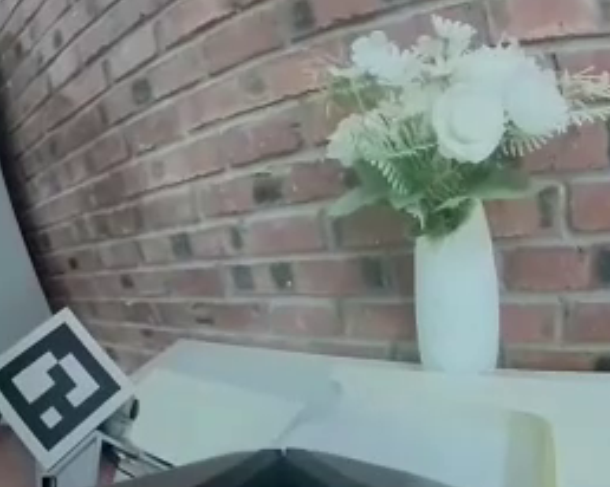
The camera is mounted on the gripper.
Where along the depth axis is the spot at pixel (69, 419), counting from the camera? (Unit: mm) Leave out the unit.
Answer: 149
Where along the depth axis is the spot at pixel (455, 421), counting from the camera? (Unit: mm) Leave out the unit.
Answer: 273
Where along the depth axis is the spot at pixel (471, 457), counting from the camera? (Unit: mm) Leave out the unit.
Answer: 251
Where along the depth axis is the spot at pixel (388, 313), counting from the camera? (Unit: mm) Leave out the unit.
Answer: 414
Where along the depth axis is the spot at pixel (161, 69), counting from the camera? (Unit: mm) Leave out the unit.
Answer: 449
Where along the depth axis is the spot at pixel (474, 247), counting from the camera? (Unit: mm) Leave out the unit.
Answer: 271
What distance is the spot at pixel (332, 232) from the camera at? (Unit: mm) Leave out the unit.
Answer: 415
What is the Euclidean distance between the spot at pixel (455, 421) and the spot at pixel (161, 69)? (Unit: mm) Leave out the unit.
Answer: 538
